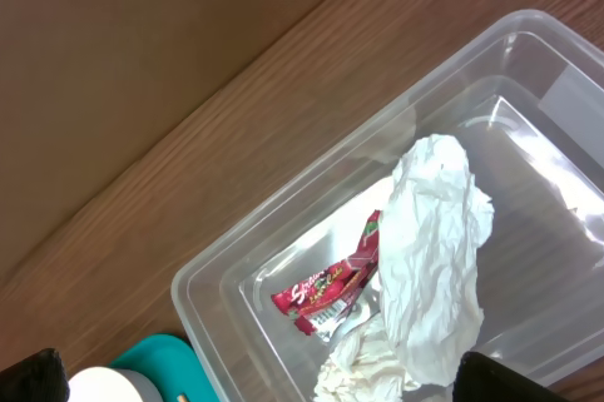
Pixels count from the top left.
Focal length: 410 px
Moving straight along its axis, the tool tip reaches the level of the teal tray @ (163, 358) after 25.7 cm.
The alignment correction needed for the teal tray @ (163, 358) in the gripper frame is 10.2 cm left and 23.7 cm down.
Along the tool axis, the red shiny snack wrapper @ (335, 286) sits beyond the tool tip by 20.7 cm.
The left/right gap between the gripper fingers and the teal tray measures 10.2 cm left.
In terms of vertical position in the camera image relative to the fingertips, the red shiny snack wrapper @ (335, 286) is further up.
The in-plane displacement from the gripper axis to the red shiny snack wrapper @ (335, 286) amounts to 6.1 cm right and 11.2 cm down.
